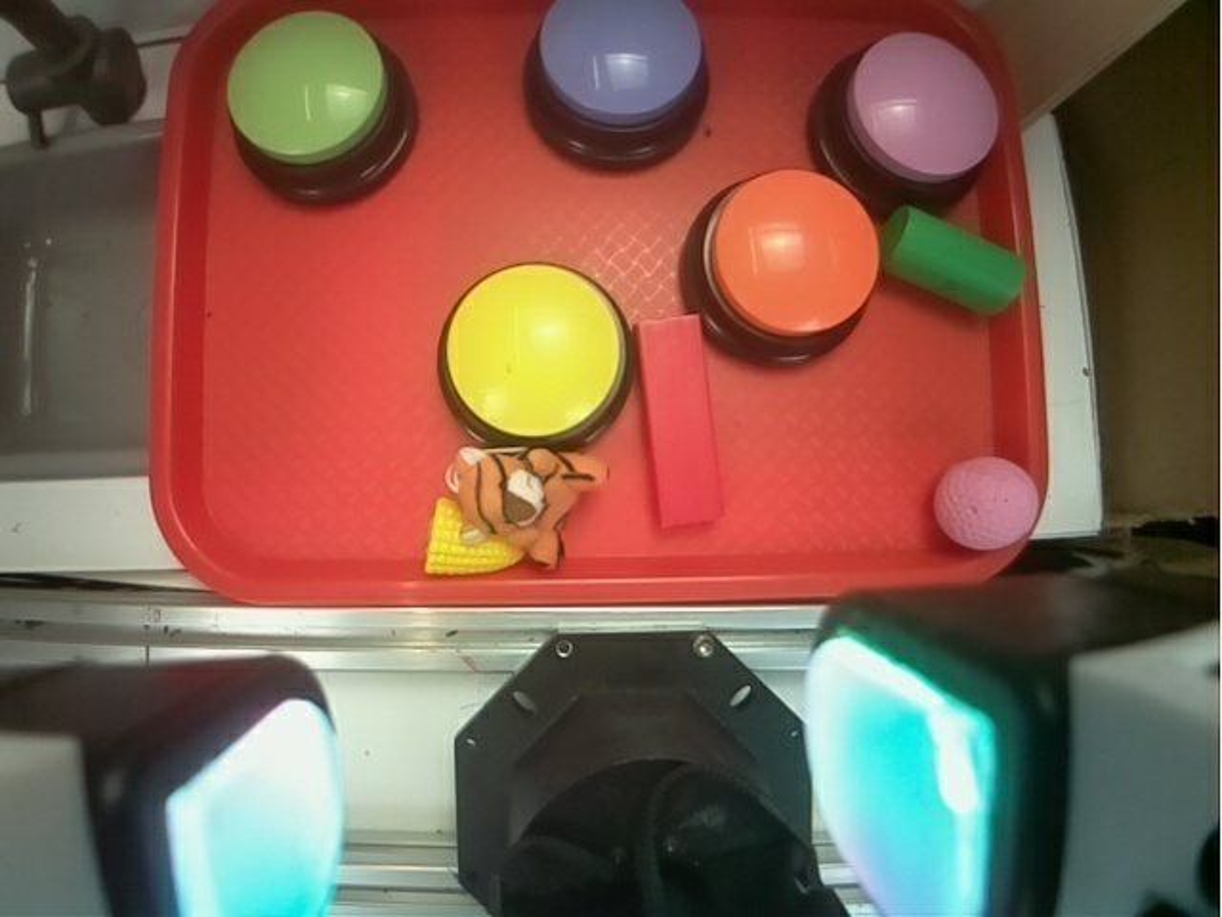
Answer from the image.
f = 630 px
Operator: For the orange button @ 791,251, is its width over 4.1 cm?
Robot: Yes
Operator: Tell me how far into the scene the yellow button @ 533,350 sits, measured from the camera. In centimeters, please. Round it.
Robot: 26 cm
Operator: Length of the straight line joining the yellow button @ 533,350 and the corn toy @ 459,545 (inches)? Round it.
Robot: 3 in
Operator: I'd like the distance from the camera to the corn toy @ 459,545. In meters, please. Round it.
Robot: 0.26 m
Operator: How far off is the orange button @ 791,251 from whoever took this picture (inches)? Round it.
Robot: 10 in
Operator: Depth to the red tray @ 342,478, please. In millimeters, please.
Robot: 282 mm
